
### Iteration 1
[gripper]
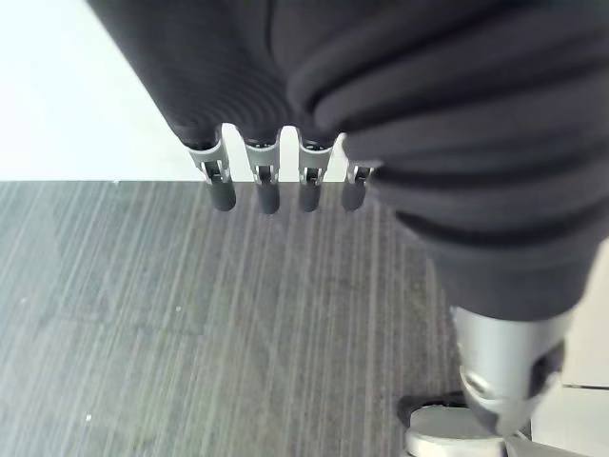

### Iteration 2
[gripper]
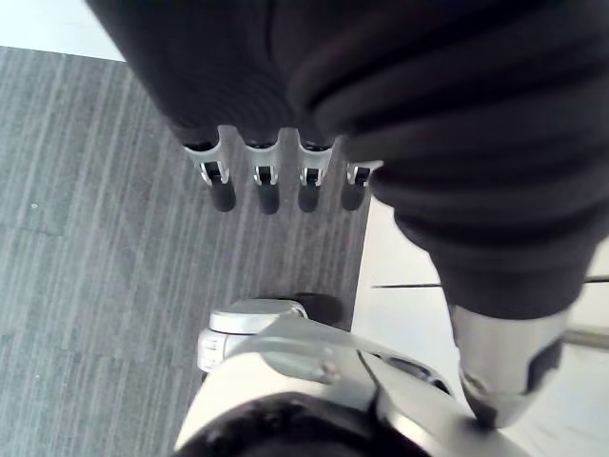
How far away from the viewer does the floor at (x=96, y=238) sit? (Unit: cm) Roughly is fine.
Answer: Depth: 57 cm.
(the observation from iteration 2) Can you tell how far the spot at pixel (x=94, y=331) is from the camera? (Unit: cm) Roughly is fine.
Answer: Approximately 56 cm.
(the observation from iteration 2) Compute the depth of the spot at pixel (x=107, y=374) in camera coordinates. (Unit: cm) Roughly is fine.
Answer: Around 55 cm.
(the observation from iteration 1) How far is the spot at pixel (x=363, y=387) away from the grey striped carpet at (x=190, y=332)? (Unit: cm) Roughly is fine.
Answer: The distance is about 36 cm.
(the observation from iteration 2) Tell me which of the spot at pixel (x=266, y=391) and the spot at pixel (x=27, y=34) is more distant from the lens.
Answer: It's the spot at pixel (x=27, y=34).
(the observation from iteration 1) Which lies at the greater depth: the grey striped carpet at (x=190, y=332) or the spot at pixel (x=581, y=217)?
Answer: Farther: the grey striped carpet at (x=190, y=332)
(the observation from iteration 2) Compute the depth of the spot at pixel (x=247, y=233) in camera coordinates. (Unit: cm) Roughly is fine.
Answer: Close to 58 cm.
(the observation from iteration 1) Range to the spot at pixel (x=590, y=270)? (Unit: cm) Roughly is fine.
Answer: I'd say 9 cm.
